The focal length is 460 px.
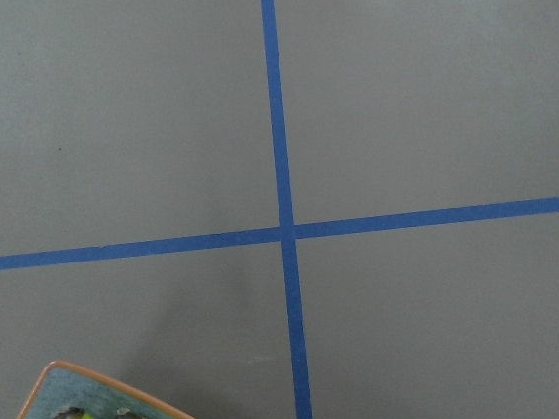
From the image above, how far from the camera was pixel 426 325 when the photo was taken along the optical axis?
29.6 centimetres

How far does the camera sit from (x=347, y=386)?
0.961ft

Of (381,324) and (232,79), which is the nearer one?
(381,324)

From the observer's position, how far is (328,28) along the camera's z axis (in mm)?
349

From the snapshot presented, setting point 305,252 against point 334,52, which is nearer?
point 305,252

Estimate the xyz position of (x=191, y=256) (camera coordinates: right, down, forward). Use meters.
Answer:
(-0.061, 0.033, 0.323)

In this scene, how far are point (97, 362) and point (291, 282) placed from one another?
0.469ft

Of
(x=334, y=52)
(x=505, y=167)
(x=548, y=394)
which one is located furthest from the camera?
(x=334, y=52)

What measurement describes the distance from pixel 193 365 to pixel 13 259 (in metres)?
0.155

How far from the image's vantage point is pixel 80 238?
335 mm

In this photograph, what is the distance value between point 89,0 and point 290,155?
0.699 feet

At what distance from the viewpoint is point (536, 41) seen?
32.8cm

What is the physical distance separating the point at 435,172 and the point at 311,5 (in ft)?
0.525

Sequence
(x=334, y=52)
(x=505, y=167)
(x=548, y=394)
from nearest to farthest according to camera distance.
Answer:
(x=548, y=394) < (x=505, y=167) < (x=334, y=52)

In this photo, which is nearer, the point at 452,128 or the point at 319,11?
the point at 452,128

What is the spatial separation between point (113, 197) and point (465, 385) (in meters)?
0.272

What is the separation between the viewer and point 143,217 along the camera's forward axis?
33.3 centimetres

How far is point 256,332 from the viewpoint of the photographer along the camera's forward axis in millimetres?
307

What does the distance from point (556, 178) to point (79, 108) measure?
1.143 ft

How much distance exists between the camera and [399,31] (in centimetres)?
34.2

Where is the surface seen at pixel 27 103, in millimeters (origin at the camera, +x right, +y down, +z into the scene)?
(-196, -82, 364)

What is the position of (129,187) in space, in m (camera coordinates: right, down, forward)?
(-0.109, -0.016, 0.339)

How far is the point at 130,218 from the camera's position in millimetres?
334
